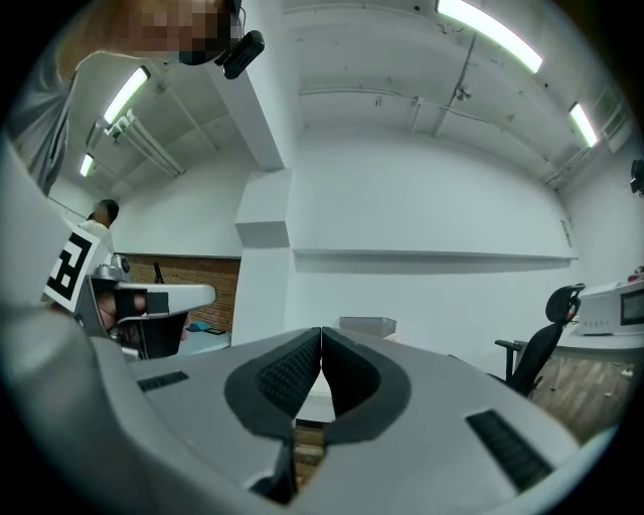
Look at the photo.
Input: Identify whichever of the surface at (286,163) and the surface at (187,219) lies farther from the camera.
Output: Probably the surface at (187,219).
Input: Identify whichever of the surface at (431,320) and the surface at (195,217) lies farther from the camera.
Output: Probably the surface at (195,217).
Input: Identify whichever of the surface at (324,187) and the surface at (288,280) lies farther from the camera.
Output: Probably the surface at (324,187).
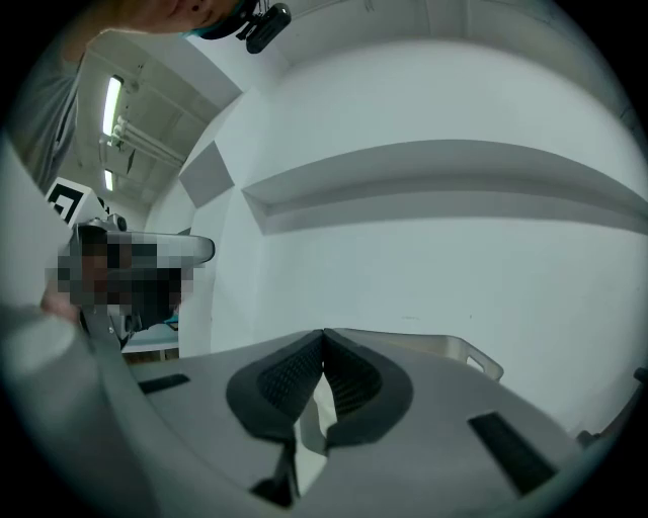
Input: Identify whichever of the surface at (184,227) and the surface at (417,238) lies farther from the camera.
Output: Probably the surface at (184,227).
Input: Identify whichever of the surface at (407,304) and the surface at (315,249) lies farther from the camera.
Output: Probably the surface at (315,249).
Input: Identify whichever of the surface at (298,201) and the surface at (460,259) lies farther from the camera.
Output: Probably the surface at (298,201).
